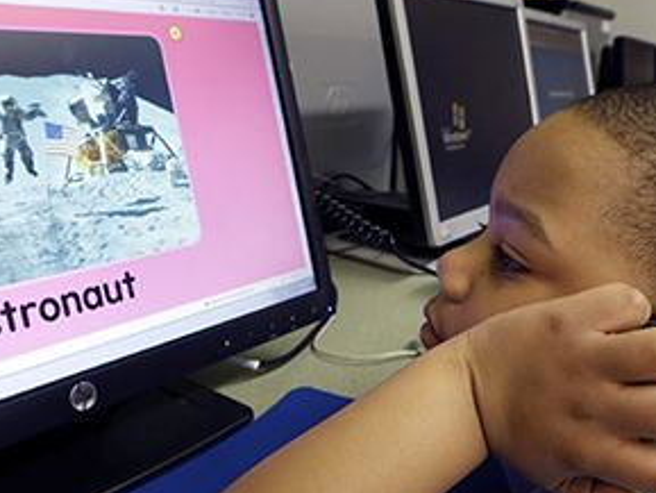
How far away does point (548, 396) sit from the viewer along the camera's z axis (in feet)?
1.12

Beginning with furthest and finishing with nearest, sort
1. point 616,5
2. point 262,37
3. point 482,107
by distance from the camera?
1. point 616,5
2. point 482,107
3. point 262,37

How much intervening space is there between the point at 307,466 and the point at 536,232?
21 cm

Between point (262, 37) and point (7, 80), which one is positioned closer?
point (7, 80)

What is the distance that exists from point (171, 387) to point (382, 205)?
56 centimetres

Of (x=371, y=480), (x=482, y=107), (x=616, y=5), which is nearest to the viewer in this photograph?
(x=371, y=480)

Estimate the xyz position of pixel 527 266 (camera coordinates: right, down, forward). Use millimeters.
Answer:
(130, 14, 435)

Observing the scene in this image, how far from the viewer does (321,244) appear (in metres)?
0.65

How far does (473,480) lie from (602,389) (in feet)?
0.64

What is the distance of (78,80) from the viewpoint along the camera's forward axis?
49 cm

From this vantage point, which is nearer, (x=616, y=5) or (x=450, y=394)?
(x=450, y=394)

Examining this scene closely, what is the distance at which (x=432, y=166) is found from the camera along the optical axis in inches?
38.8

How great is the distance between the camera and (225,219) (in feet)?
1.87

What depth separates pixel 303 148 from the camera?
25.7 inches

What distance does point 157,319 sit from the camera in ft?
1.69

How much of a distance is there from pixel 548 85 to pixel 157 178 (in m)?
1.14

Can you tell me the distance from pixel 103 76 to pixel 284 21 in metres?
0.62

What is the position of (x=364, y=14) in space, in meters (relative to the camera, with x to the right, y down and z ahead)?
(0.07, -0.43, 1.26)

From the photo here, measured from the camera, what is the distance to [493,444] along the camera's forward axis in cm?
37

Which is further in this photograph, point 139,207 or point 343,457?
point 139,207

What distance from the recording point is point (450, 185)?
1033 mm

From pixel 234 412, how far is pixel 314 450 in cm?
23

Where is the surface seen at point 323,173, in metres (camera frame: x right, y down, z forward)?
(-0.01, -0.13, 1.20)
